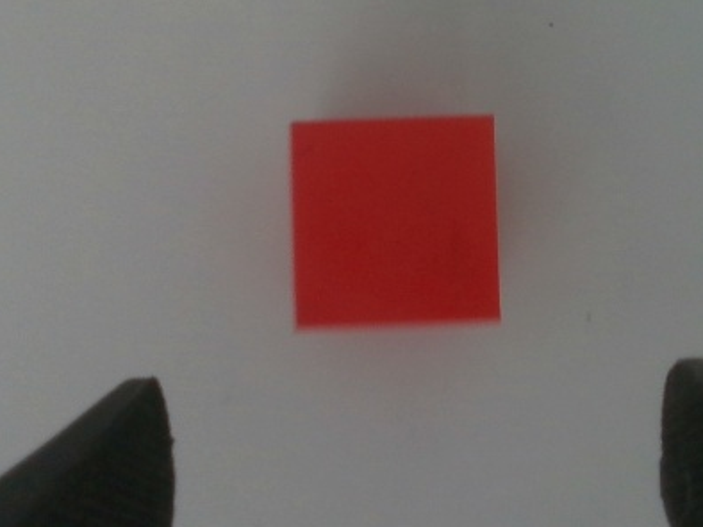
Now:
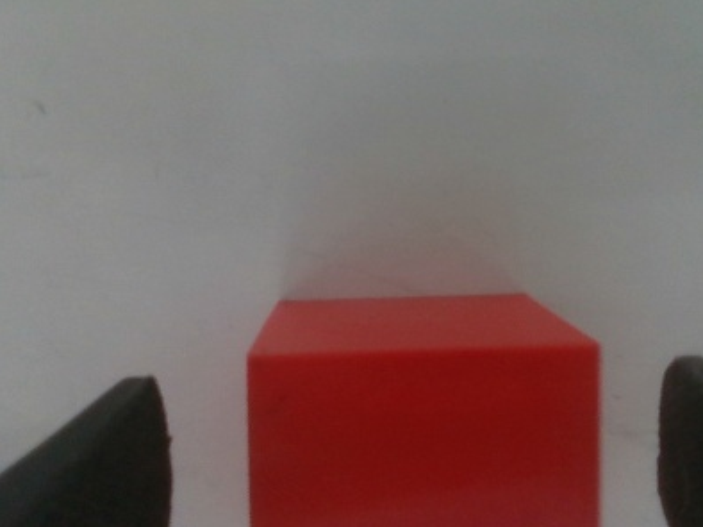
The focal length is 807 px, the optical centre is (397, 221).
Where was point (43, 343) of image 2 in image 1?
out of view
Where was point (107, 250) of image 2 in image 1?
out of view
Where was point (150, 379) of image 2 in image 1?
on the gripper
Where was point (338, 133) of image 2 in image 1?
out of view
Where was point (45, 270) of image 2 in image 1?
out of view
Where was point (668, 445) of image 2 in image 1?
on the gripper
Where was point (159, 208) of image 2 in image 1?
out of view
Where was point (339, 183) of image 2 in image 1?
out of view
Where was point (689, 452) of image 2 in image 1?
on the gripper
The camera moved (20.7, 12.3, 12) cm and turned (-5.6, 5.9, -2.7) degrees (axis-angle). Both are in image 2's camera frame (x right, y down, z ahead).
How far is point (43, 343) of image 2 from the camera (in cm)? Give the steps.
Same point in image 1: out of view, so can't triangulate
Depth ≈ 16.8 cm
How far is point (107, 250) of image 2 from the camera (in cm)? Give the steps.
Same point in image 1: out of view, so can't triangulate
Depth ≈ 16.9 cm
